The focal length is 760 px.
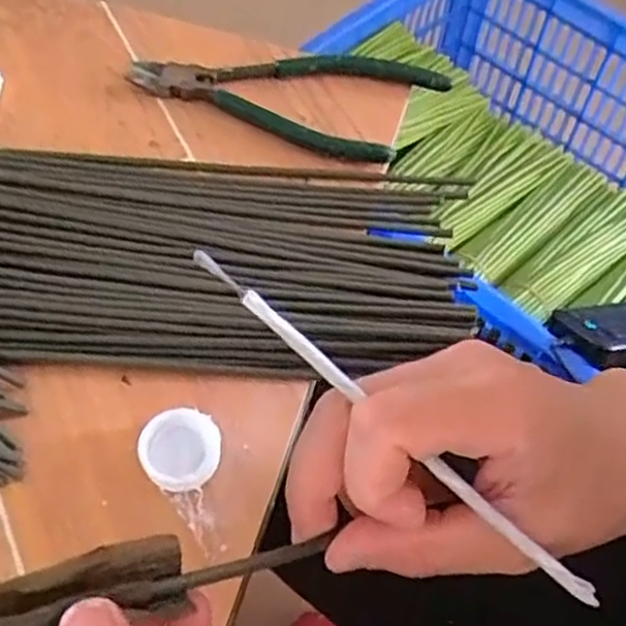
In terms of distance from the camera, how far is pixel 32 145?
40.5cm

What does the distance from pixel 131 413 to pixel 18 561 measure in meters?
0.072

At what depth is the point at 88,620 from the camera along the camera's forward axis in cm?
17.6

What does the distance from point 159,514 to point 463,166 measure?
0.647 m

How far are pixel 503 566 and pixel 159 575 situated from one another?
0.320 ft

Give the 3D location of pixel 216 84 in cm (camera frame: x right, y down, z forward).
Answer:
(-5.4, -12.9, 42.7)

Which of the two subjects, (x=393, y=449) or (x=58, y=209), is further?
(x=58, y=209)

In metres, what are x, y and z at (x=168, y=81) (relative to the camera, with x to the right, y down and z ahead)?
(-0.081, -0.131, 0.427)

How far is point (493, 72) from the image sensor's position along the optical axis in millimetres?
1076

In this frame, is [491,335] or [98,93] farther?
[491,335]

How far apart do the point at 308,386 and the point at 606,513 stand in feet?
0.492

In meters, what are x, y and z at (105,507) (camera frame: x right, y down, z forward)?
(-0.084, 0.079, 0.312)

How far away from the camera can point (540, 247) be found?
2.604 feet

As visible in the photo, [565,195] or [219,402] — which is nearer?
[219,402]

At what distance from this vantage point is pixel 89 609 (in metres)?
0.177

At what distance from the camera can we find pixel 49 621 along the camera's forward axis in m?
0.179

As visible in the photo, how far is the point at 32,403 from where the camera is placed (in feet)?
1.085

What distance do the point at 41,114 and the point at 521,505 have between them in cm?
33.0

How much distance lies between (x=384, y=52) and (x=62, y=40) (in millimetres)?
568

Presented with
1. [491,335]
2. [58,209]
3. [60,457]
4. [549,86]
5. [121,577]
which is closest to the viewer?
[121,577]

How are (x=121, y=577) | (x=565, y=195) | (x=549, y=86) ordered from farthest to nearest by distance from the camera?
(x=549, y=86), (x=565, y=195), (x=121, y=577)

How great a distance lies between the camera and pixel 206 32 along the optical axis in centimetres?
45.7

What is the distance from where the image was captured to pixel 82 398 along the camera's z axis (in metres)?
0.335
